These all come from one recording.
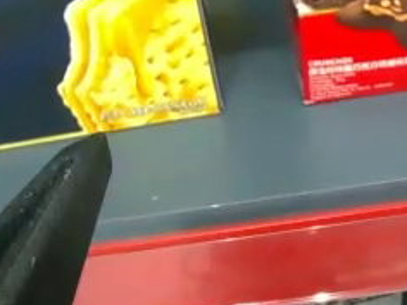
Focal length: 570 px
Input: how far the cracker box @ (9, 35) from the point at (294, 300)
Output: 170 millimeters
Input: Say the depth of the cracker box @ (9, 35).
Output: 261 millimeters
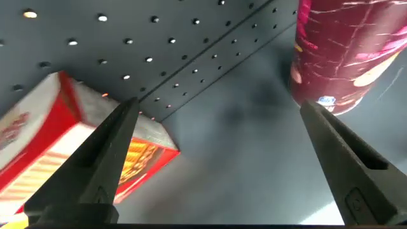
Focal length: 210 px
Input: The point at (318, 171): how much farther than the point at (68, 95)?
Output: 61 millimeters
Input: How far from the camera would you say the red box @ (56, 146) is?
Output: 116 millimeters
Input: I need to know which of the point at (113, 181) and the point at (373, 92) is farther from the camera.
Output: the point at (373, 92)
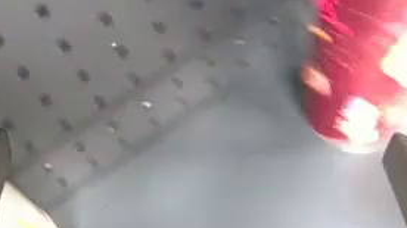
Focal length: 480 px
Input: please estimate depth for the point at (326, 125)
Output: 303 millimeters
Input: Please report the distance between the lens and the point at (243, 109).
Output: 337 millimeters
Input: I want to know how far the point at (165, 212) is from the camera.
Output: 307 millimeters
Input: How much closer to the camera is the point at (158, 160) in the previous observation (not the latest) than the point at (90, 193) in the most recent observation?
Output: 110 millimeters
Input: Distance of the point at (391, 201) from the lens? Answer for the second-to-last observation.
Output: 65 millimeters
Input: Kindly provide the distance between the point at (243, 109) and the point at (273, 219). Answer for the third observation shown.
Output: 81 millimeters
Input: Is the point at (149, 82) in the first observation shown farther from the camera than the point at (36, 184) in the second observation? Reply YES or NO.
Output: YES
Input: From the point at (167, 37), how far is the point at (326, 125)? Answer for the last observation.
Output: 110 millimeters
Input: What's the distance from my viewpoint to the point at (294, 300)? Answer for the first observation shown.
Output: 246 millimeters
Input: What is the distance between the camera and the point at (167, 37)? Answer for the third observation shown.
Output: 278 millimeters
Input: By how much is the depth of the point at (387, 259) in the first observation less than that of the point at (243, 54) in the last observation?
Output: 92 millimeters
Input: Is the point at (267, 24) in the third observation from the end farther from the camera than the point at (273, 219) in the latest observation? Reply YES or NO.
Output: YES
